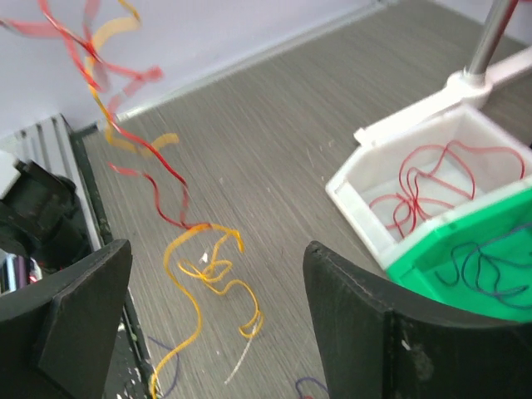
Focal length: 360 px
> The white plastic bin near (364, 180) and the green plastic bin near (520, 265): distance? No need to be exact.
177 millimeters
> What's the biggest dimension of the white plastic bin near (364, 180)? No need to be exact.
185 millimeters
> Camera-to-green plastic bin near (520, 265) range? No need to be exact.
366 millimeters
